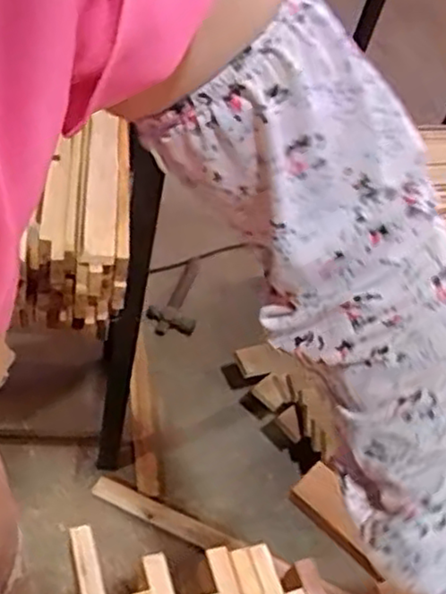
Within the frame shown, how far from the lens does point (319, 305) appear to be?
1.109ft

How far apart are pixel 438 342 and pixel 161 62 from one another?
188mm

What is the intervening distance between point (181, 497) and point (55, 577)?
302 millimetres

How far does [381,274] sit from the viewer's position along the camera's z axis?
0.33 m

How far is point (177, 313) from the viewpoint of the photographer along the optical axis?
1.56 meters

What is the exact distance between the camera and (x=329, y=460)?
3.897 ft

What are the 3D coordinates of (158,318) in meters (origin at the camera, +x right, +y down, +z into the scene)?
(-0.147, 0.050, 1.566)

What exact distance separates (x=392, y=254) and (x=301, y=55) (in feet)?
0.34

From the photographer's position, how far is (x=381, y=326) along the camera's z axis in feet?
1.08

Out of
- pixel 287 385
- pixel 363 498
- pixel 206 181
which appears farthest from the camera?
pixel 287 385

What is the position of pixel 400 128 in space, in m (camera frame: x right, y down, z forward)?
(0.081, -0.077, 0.323)

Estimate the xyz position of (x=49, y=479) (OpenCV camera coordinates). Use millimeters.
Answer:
(-324, 342, 1266)

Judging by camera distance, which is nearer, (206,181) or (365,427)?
(206,181)

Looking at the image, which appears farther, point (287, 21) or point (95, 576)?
point (95, 576)

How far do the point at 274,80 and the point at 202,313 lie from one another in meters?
1.30

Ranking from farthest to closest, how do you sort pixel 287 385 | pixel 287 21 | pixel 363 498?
pixel 287 385
pixel 363 498
pixel 287 21

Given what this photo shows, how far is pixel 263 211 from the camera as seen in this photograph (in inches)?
11.68

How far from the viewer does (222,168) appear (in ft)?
0.92

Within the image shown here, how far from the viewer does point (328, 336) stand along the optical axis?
34.6 cm

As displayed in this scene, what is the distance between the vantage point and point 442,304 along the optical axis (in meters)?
0.33

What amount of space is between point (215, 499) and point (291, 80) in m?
1.20

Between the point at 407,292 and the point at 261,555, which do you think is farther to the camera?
the point at 261,555
